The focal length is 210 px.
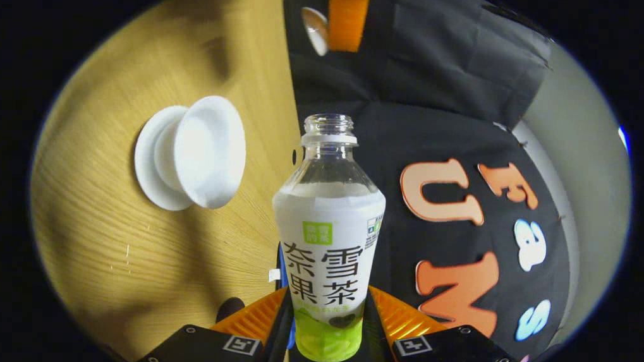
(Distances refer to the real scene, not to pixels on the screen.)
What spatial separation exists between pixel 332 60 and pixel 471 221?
0.929 metres

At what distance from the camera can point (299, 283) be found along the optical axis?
0.097 m

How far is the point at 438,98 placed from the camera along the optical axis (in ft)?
2.399

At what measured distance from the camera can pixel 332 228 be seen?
0.275 feet

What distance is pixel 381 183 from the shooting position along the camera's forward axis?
650 millimetres

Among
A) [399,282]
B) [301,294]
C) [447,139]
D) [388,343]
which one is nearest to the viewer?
[388,343]

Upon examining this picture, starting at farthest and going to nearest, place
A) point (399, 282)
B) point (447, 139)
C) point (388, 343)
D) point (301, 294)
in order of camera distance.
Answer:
point (447, 139) → point (399, 282) → point (301, 294) → point (388, 343)

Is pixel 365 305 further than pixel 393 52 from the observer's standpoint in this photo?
No

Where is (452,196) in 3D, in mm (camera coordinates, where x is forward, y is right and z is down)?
(583, 444, 47)

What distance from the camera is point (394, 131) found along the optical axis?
707 mm

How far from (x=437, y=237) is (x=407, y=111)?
545 mm

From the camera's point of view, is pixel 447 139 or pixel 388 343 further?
pixel 447 139

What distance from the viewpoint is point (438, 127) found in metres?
0.686

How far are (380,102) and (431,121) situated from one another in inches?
8.84

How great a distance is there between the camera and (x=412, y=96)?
744 millimetres

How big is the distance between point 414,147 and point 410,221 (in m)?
0.310

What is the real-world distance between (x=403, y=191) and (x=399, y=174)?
76 millimetres

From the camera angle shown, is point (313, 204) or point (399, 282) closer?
point (313, 204)

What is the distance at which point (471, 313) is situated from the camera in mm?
325

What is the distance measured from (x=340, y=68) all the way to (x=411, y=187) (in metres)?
0.653

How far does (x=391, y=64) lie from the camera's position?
2.500 feet

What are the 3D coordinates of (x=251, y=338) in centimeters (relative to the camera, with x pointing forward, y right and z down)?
(6.1, -3.3, 8.0)

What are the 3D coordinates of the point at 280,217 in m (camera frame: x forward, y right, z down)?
(0.093, -0.019, 0.019)
